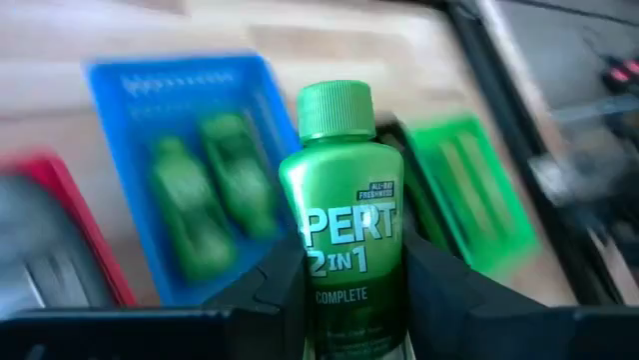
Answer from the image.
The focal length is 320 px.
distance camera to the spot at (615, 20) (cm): 295.4
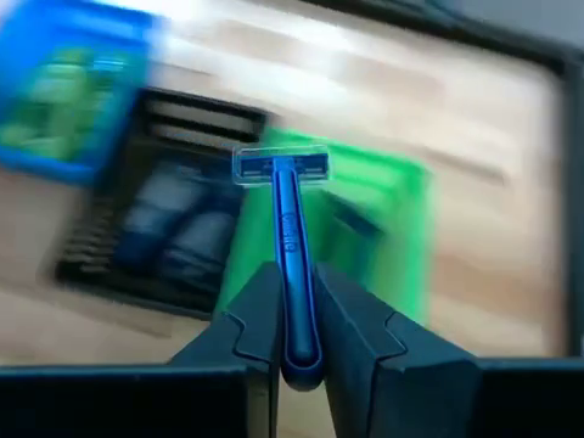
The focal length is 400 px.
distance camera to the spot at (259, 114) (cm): 29.2
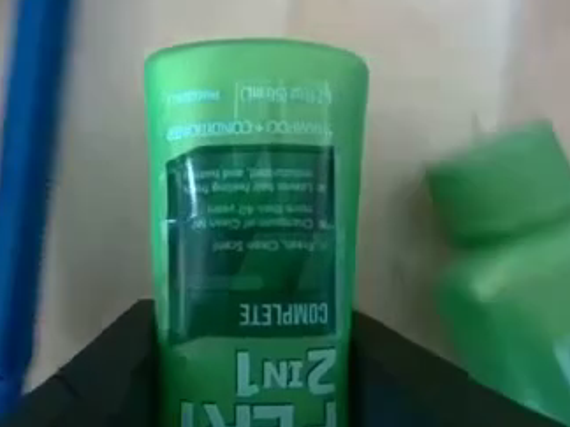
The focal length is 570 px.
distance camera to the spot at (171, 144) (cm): 8.7
